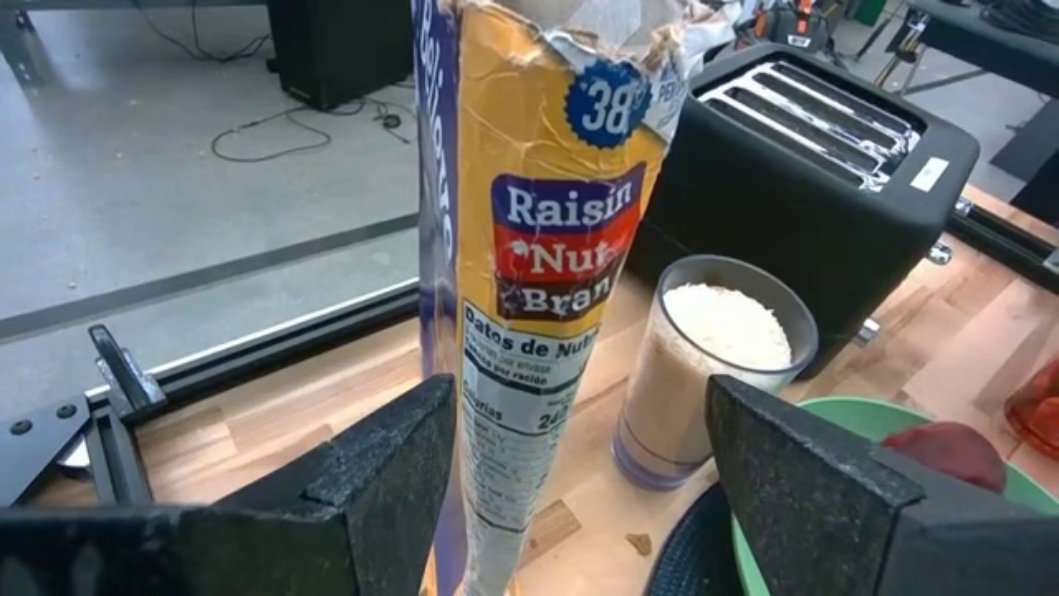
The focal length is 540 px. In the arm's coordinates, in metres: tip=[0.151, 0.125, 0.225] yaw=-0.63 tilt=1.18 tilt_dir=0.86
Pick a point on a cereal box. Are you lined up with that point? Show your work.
Cereal box: pixel (530, 331)
Going straight down, the gripper lands at: (544, 502)
Offset right in the picture ≈ -0.013 m
Offset up in the picture ≈ 0.004 m
Picture right, in the arm's axes = (cos(yaw), sin(yaw)) = (cos(-0.63), sin(-0.63)) = (0.808, -0.589)
Picture up, in the arm's axes = (-sin(yaw), cos(yaw)) = (0.589, 0.808)
Move = offset right · picture right + offset up · picture up = -0.013 · (0.808, -0.589) + 0.004 · (0.589, 0.808) = (-0.008, 0.011) m
Goal = tip + move = (0.151, 0.125) + (-0.008, 0.011) = (0.143, 0.136) m
Distance to move = √((-0.008)² + 0.011²) = 0.014 m
Lined up (within 0.02 m)? 0.014 < 0.02, so yes
